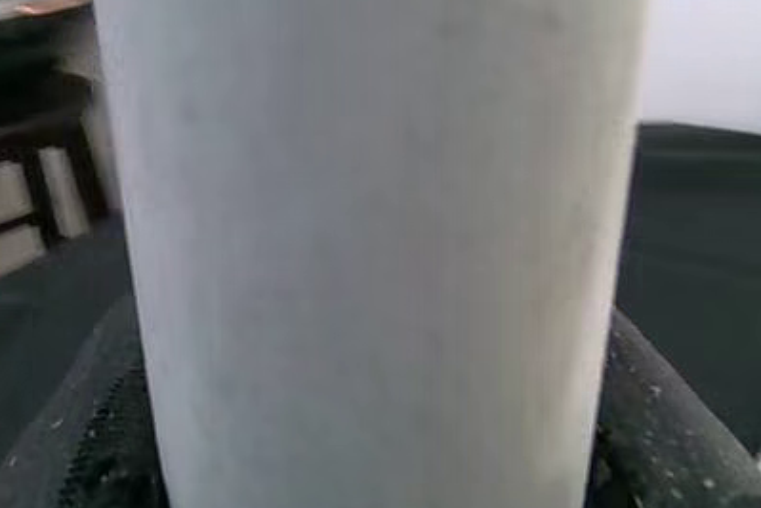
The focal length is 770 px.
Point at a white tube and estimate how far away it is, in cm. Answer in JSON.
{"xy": [374, 188], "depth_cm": 5.2}
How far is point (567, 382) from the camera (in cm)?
5.7
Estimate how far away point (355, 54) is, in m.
0.048
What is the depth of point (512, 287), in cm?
5.6
